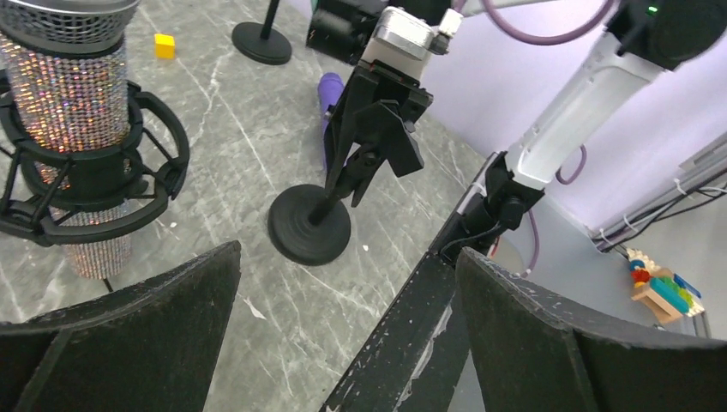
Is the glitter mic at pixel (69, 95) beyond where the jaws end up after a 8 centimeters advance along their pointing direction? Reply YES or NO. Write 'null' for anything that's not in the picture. NO
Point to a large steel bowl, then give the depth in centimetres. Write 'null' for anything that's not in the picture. null
